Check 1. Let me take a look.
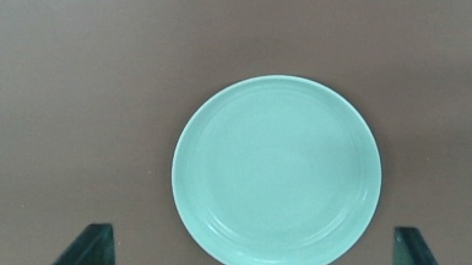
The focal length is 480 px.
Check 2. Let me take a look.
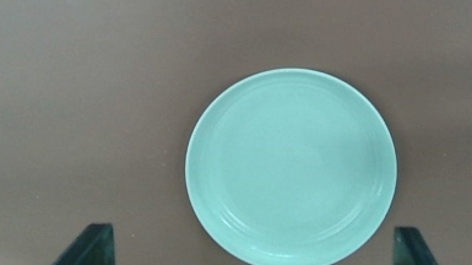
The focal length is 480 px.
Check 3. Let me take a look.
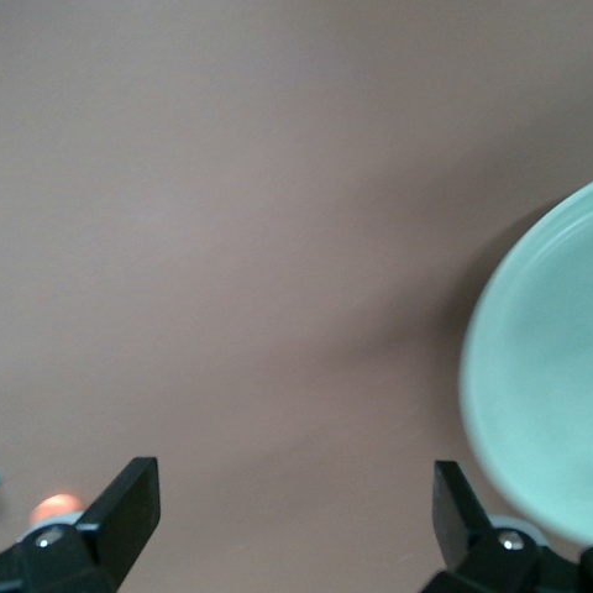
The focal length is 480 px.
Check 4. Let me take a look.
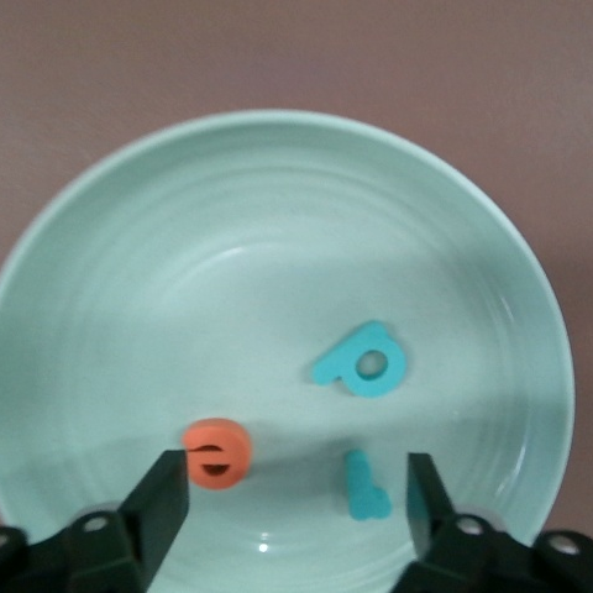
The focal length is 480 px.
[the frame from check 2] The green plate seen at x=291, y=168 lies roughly 0.308 metres from the fingertips.
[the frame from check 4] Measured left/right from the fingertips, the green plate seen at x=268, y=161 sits 0.010 metres left.
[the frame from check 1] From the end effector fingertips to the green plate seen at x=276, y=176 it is 0.312 metres.
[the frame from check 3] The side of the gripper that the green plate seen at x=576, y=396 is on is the right.
